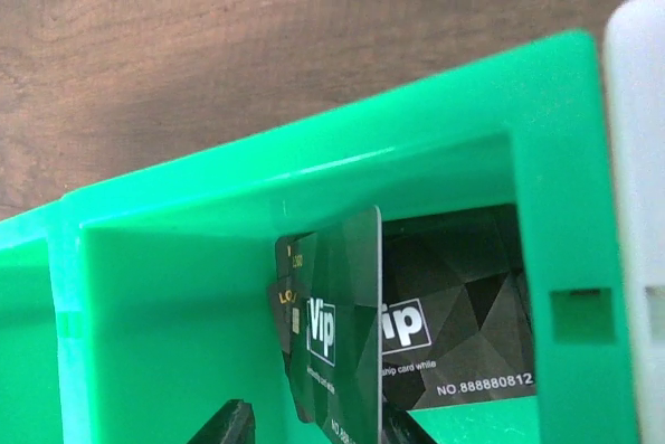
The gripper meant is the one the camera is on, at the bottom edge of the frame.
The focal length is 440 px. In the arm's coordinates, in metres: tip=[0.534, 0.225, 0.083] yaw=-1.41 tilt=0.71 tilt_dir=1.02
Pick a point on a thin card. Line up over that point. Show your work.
Thin card: pixel (335, 362)
Spot straight below the gripper: (339, 411)
Gap right in the image ≈ -0.002 m
Gap up in the image ≈ 0.011 m
Image right, in the arm's axes = (cos(yaw), sin(yaw)) = (cos(-1.41), sin(-1.41)) = (0.160, -0.987)
Image up, in the arm's axes = (-sin(yaw), cos(yaw)) = (0.987, 0.160)
Move = gap right × image right + gap up × image up = -0.002 × (0.160, -0.987) + 0.011 × (0.987, 0.160) = (0.011, 0.004) m
Target = tip + move = (0.534, 0.225) + (0.011, 0.004) = (0.545, 0.229) m
Length of the move = √(0.011² + 0.004²) = 0.012 m
Lined up before the move (within 0.02 m)? 0.012 < 0.02, so yes
